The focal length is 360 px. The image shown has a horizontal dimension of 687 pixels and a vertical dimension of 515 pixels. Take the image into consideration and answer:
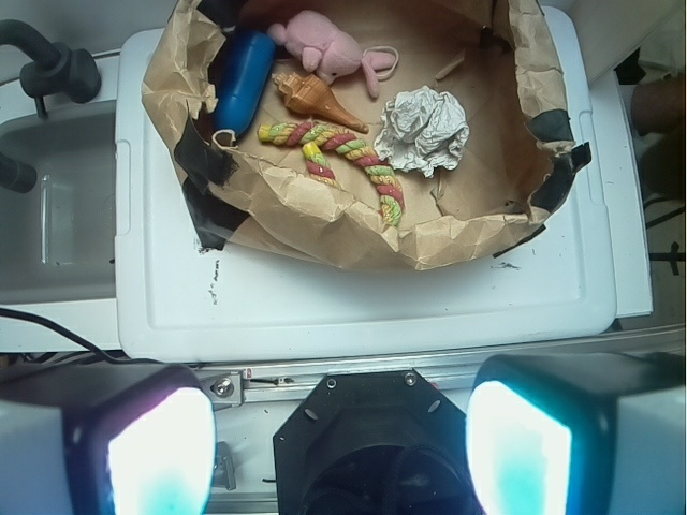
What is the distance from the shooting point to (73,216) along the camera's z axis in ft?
0.964

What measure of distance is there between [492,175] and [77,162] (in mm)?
357

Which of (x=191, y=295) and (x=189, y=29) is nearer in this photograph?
(x=189, y=29)

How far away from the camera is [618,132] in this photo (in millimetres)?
288

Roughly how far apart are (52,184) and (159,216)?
0.109 metres

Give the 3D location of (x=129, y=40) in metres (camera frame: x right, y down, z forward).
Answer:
(-0.179, -0.202, 0.301)

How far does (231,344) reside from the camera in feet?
0.919

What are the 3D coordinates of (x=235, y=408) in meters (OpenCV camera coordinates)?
(-0.072, 0.115, 0.277)

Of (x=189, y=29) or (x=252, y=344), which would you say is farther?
(x=252, y=344)

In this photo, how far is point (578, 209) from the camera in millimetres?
284

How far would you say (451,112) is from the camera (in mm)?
252

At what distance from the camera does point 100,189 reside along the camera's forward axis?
295mm

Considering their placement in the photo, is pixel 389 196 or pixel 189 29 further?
pixel 389 196

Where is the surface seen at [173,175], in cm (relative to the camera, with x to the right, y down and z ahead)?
(-12.8, -7.3, 29.2)

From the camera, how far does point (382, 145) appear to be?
28.1cm

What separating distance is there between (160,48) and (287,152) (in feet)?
0.384

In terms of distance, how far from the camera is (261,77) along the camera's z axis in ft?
0.912

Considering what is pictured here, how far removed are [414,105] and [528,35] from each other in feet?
0.268

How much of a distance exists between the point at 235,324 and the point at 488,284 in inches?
8.07

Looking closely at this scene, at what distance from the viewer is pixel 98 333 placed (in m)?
0.285
